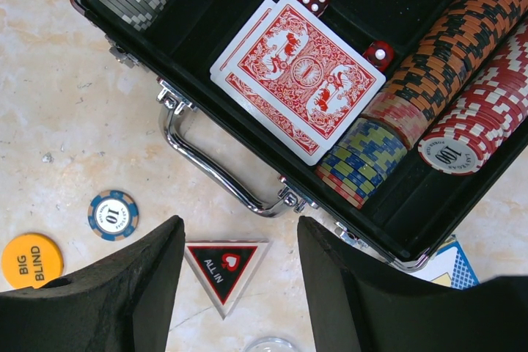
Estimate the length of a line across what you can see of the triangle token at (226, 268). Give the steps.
Physical span ≈ 5.9 cm
Opposite edges: (226, 241), (228, 314)
Apparent span = √((228 - 226)² + (314 - 241)²) = 73 px
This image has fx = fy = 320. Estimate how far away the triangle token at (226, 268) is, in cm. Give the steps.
Depth = focal length · physical span / apparent span = 320 · 5.9 / 73 = 25.9 cm
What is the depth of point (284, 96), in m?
0.210
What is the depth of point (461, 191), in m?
0.215
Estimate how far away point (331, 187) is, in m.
0.199
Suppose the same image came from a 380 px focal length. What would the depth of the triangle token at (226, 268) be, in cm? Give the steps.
Depth = focal length · physical span / apparent span = 380 · 5.9 / 73 = 30.7 cm
